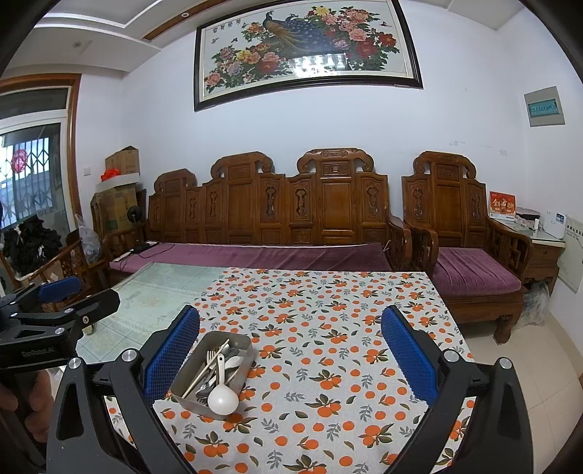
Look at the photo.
Say which is nearer to the lens: the spot at <246, 330> or the spot at <182, 155>. Reply in plain English. -> The spot at <246, 330> is nearer the lens.
What's the depth to the spot at <402, 139> in m? Reply in plain English. -> About 1.27 metres.
What's the z-distance of the spot at <411, 291> from the camera in m? Reply in plain English. -> It's about 0.68 metres away.
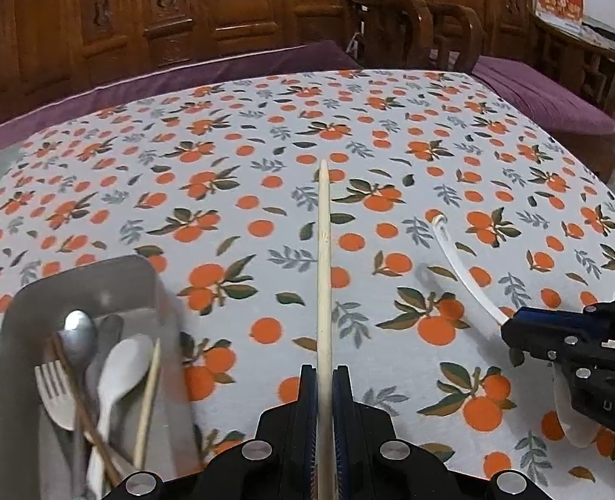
Say which is nearer to the lens: the spot at <233, 72> or the spot at <475, 54>. Reply in plain English. -> The spot at <475, 54> is nearer the lens.
What's the depth to the spot at <180, 328> in m? Reply in plain English. -> About 0.25 metres.
What's the z-distance of the spot at <495, 64> from the camera in m? Reply in plain English. -> It's about 1.08 metres away.
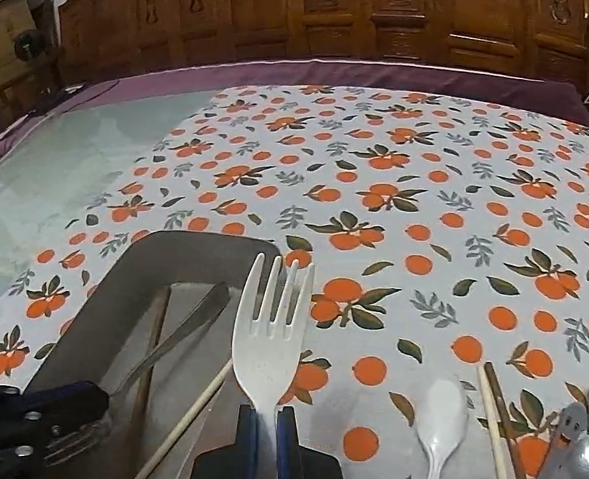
Say which is nearer to the lens: the spot at <261, 77> or the spot at <421, 400>. Reply in plain English. -> The spot at <421, 400> is nearer the lens.
What's the depth to the spot at <572, 125> in m? Reply in plain English. -> About 0.50 metres.
What's the z-distance of the spot at <155, 380> from the camera in m? Reply in plain English. -> It's about 0.25 metres away.
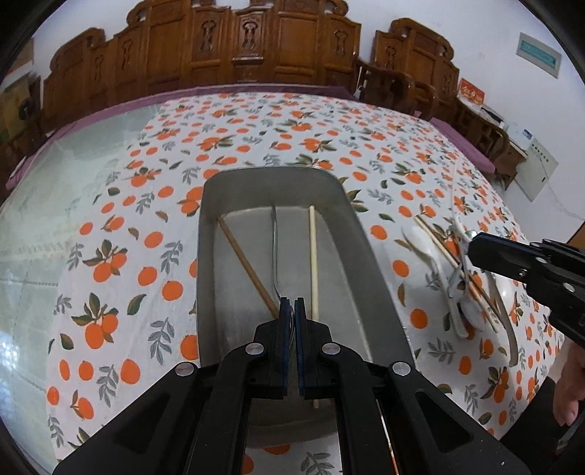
Say which is nearer to the lens: the spot at <203, 333> or the spot at <372, 200>. Reply in plain English. -> The spot at <203, 333> is nearer the lens.
What's the depth to the spot at <341, 144> in m? Reply in plain English. -> About 0.35 metres.
What's the z-distance of the spot at <166, 239> from the camera in m? Reply in plain English. -> It's about 0.20 metres away.
